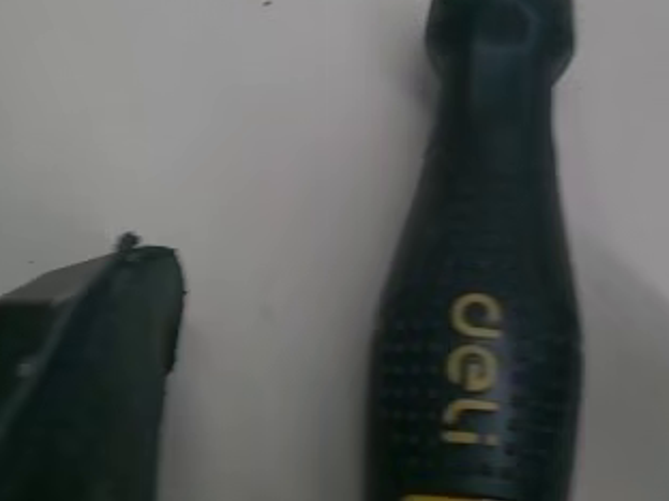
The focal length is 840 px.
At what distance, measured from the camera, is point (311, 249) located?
0.114 metres

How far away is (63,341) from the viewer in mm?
68

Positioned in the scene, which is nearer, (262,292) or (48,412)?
(48,412)

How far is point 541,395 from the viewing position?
3.41 inches

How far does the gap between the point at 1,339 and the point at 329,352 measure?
0.161ft

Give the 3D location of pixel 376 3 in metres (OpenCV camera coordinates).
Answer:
(0.006, -0.037, 0.126)

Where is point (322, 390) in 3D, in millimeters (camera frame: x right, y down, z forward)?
(-2, 18, 108)

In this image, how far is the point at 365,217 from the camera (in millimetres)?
115

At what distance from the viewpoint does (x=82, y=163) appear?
0.401 ft

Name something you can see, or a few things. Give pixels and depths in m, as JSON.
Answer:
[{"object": "loose black screwdriver", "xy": [485, 290], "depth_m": 0.090}]

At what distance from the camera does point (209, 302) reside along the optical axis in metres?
0.113

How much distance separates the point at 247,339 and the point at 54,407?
4.7 centimetres

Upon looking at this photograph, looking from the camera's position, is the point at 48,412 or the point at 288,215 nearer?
the point at 48,412

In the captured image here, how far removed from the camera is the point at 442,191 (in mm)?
98

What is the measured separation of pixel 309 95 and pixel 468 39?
1.04 inches

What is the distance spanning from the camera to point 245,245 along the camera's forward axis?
0.378 feet
